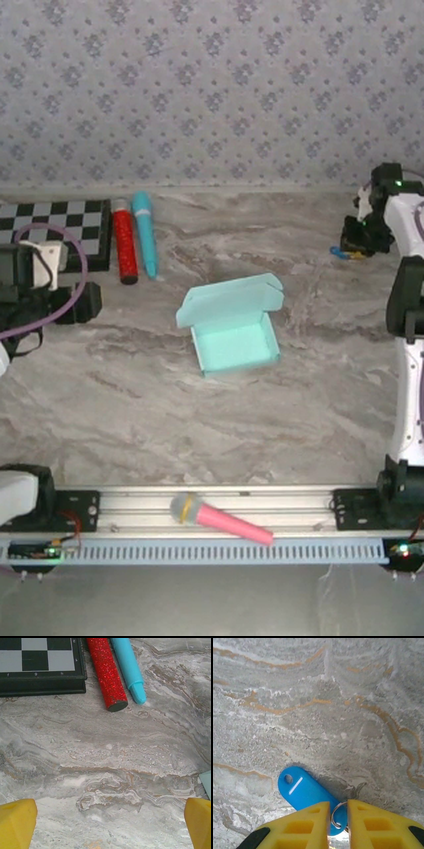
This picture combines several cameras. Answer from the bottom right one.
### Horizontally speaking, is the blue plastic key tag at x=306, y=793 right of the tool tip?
no

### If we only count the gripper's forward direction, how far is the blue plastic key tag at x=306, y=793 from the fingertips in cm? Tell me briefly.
0.8 centimetres or so.

